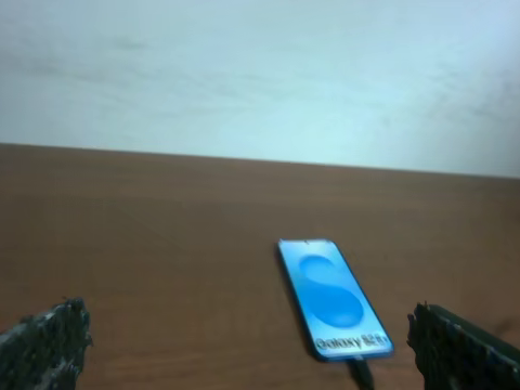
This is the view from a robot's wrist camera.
The phone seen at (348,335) — how much sideways and how much up or down to line up?
Right 8.4cm; down 18.1cm.
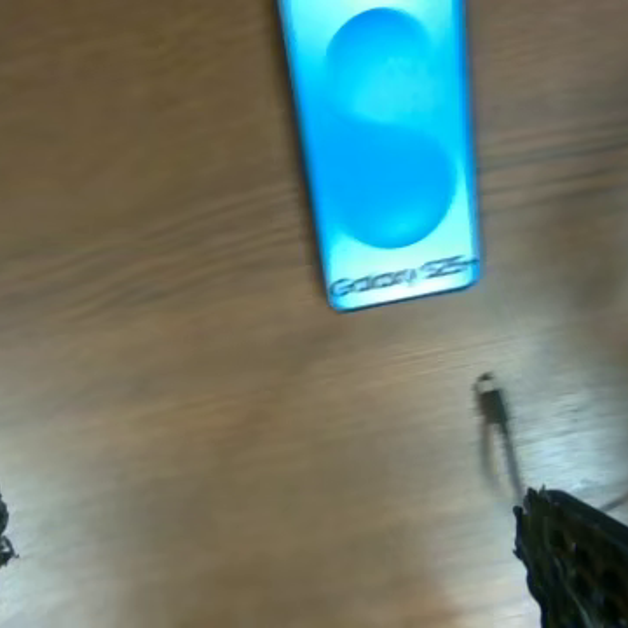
The phone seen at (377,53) — how much sideways and how much up or down to line up?
Right 4.5cm; up 6.7cm.
